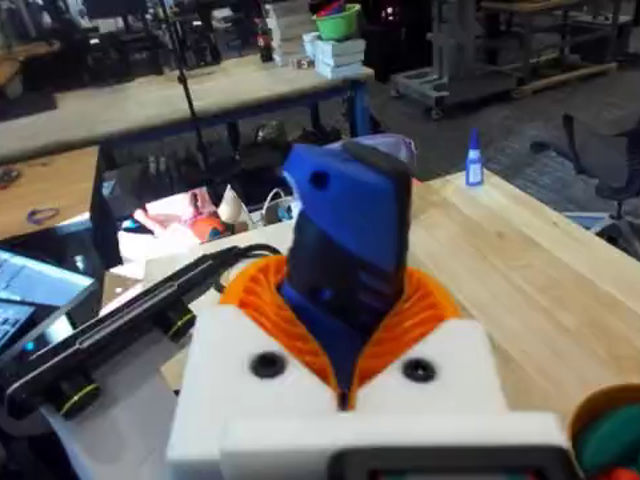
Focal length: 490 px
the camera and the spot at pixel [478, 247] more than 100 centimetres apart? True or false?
false
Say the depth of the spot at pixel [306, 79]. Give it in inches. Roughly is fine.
about 90 inches
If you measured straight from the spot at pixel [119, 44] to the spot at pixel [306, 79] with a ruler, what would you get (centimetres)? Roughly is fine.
about 175 centimetres
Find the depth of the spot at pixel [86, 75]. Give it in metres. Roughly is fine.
about 3.01 metres
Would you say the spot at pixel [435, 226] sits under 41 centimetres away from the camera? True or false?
false
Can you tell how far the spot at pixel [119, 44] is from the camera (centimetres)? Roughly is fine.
about 332 centimetres
